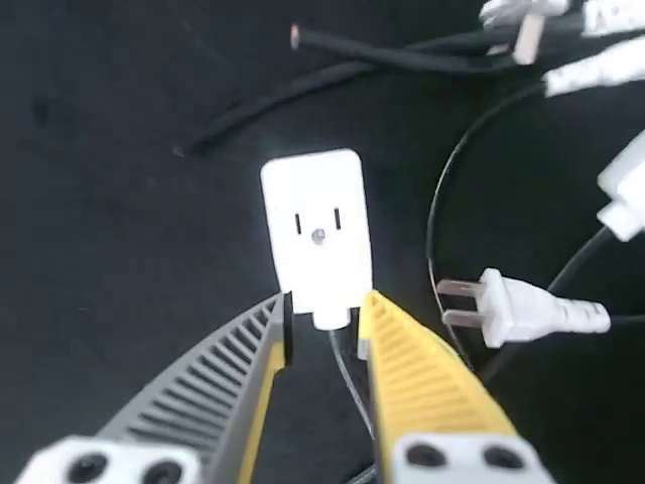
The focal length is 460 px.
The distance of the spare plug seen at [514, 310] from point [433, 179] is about 4.9 centimeters.
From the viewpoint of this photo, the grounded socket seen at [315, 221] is 14.1 centimeters away.
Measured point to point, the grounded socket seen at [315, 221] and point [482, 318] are 6.4 centimeters apart.
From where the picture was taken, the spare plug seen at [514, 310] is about 14.4 centimeters away.
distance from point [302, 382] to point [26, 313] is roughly 10.8 centimeters
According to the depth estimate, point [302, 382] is 17.2 centimeters from the camera.
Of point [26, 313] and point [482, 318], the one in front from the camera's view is point [482, 318].
